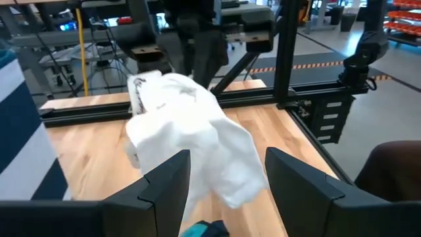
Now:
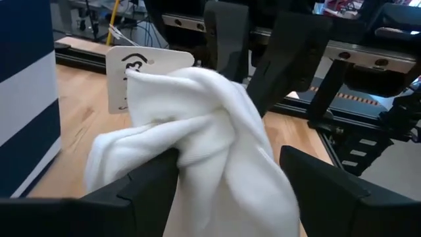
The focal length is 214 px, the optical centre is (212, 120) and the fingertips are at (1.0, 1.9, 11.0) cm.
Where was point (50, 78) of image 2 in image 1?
[46, 144]
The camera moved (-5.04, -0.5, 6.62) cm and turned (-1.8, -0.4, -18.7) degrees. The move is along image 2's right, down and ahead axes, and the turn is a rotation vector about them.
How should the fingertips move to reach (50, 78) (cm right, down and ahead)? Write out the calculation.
In image 1: (46, 144)
Lens distortion: small
Without the rotation = (46, 144) rotated by (1.8, 0.4, 18.7) degrees = (50, 83)
Shift in y = 83 - 78 = 5 px, too small to triangulate
Depth ≈ 25.7 cm
Right of the camera ≈ -19.7 cm
Down from the camera ≈ -5.2 cm
Offset = (right, down, depth) - fingertips = (-19.7, -5.2, 25.7) - (1.0, 1.9, 11.0) = (-20.7, -7.1, 14.7) cm
Between the fingers? no
